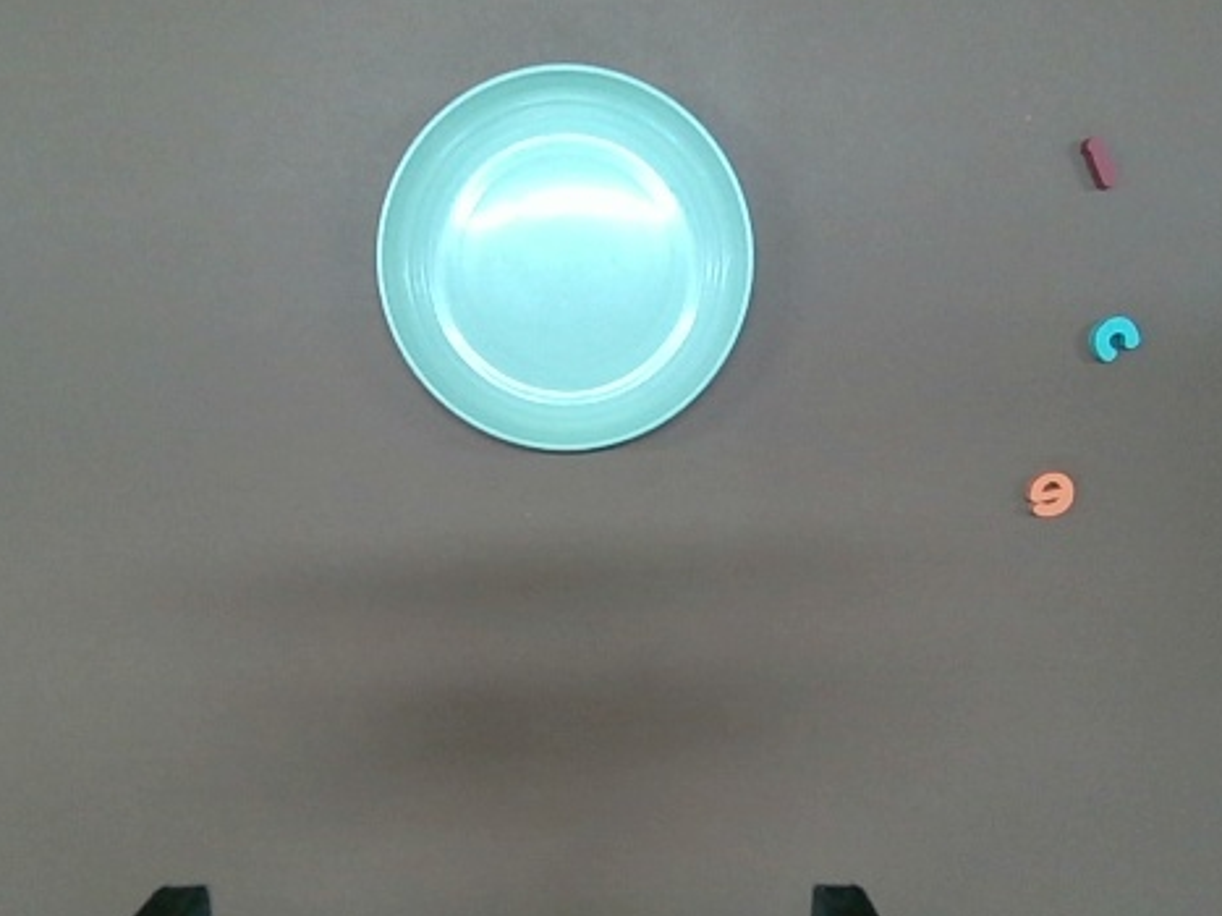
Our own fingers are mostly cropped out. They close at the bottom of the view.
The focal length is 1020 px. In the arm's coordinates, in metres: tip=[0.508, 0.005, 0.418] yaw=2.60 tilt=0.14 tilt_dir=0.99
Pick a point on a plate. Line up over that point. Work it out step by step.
Plate: at (566, 257)
Spot straight below the gripper: (563, 467)
Error right in the picture ≈ 0.004 m
Error up in the picture ≈ 0.115 m
Picture right, in the arm's axes = (cos(yaw), sin(yaw)) = (cos(2.60), sin(2.60)) = (-0.857, 0.516)
Picture up, in the arm's axes = (-sin(yaw), cos(yaw)) = (-0.516, -0.857)
Move = error right * picture right + error up * picture up = 0.004 * (-0.857, 0.516) + 0.115 * (-0.516, -0.857) = (-0.063, -0.096) m
Target = tip + move = (0.508, 0.005) + (-0.063, -0.096) = (0.445, -0.091) m
Distance to move = sqrt((-0.063)^2 + (-0.096)^2) = 0.115 m
Lined up before moving (within 0.02 m)? 0.115 >= 0.02, so no
